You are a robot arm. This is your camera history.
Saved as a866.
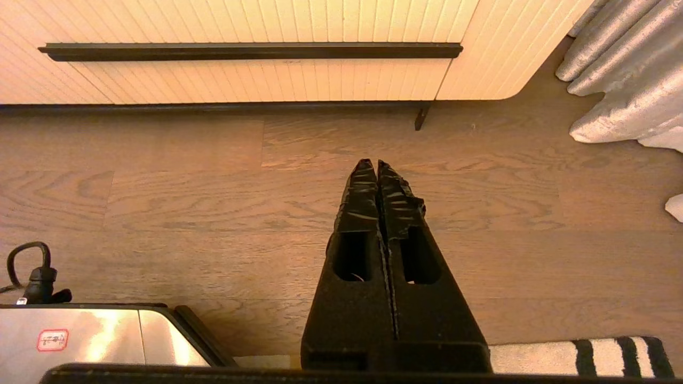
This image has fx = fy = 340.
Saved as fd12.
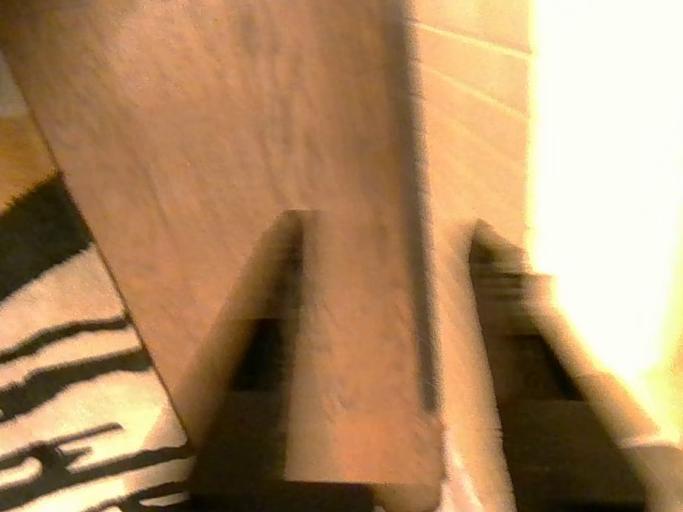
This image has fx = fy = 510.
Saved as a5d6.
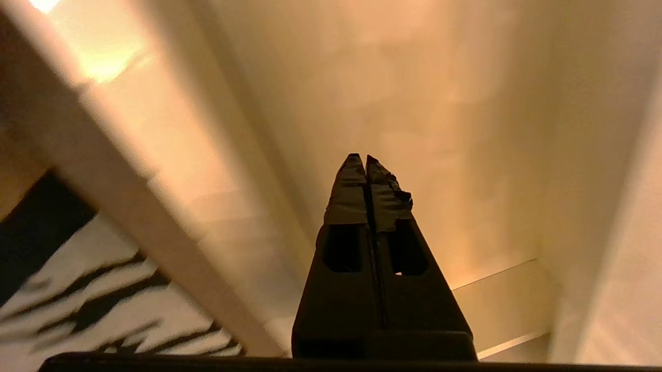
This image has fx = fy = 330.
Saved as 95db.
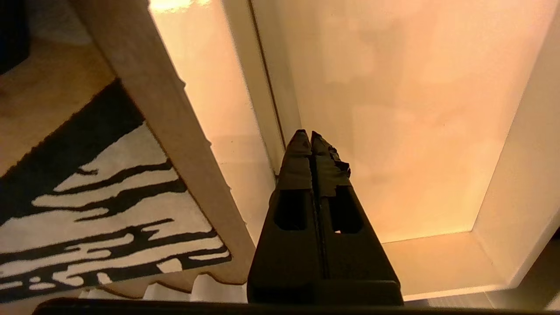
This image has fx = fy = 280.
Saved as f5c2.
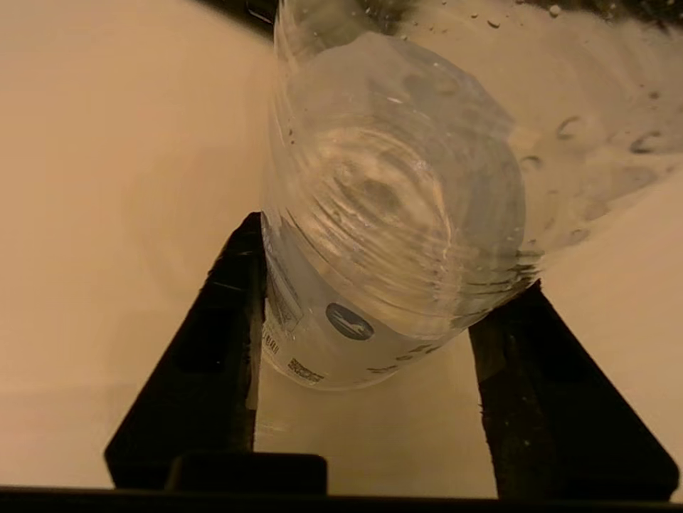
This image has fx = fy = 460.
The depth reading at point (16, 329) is 12.3 centimetres.
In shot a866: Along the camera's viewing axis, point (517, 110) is 77.4 centimetres out.
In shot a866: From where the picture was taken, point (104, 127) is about 75.8 centimetres away.
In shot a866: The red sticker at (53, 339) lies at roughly 40.9 centimetres from the camera.
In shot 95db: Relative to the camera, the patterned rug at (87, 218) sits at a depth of 62.2 centimetres.
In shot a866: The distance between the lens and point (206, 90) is 60.9 centimetres.
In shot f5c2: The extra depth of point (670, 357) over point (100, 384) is 5.8 centimetres.
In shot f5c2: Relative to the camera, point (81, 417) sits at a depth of 11.7 centimetres.
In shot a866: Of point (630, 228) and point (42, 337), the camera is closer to point (42, 337).
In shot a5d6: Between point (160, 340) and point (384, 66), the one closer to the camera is point (384, 66).
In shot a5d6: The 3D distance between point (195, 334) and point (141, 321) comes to 12.0 centimetres.
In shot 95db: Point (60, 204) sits 58.4 centimetres from the camera.
